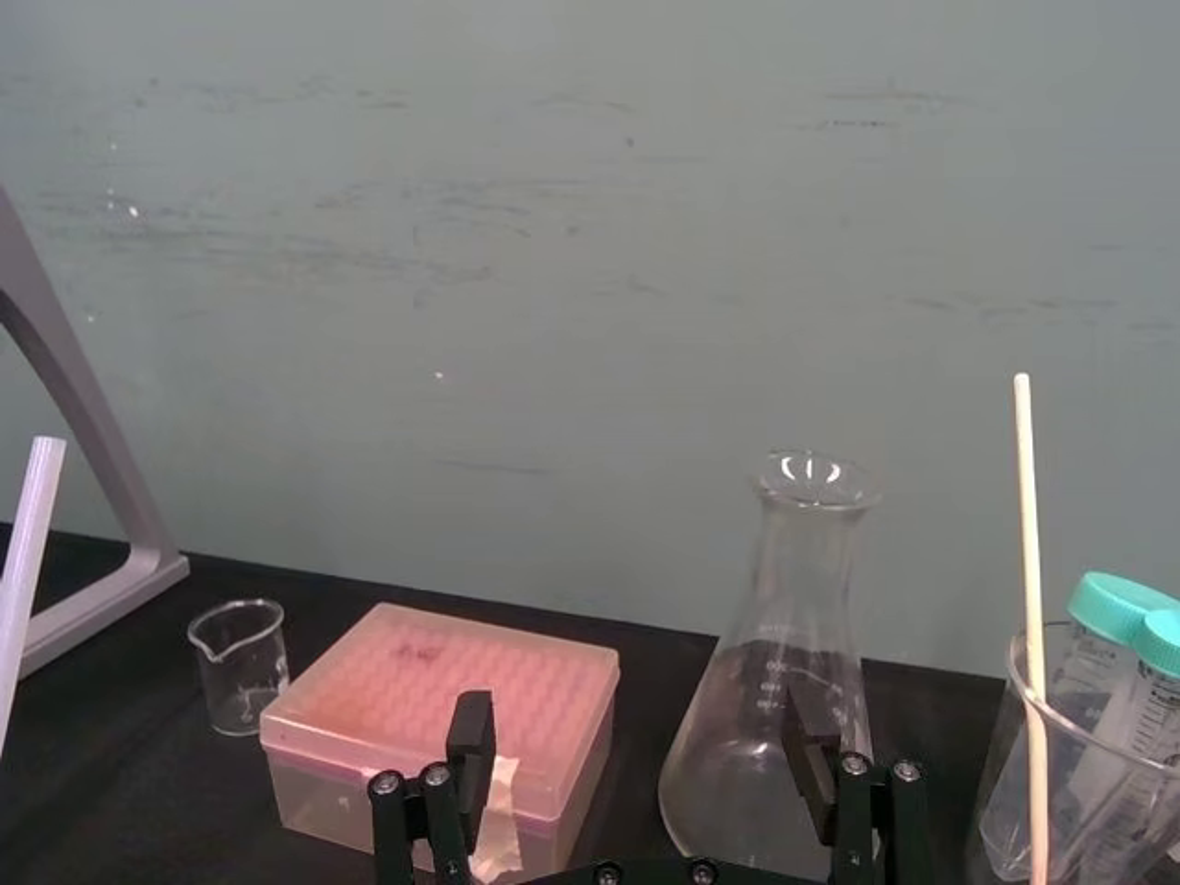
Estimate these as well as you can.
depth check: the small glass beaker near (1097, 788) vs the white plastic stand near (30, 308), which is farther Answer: the white plastic stand
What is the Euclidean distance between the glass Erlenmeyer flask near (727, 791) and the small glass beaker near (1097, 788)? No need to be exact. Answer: 4 inches
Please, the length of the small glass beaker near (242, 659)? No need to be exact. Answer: 2 inches
